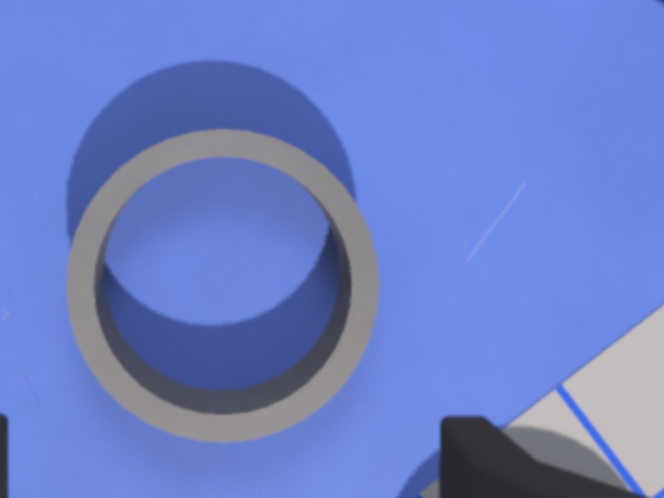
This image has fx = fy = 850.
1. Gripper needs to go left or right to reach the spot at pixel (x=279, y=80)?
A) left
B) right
B
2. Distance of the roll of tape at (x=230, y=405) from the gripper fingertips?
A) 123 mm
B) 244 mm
A
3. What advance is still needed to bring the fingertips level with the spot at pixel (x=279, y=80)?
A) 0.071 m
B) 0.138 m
B
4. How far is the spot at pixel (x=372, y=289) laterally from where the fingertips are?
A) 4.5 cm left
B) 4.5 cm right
B
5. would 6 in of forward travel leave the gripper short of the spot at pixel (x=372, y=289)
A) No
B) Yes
A
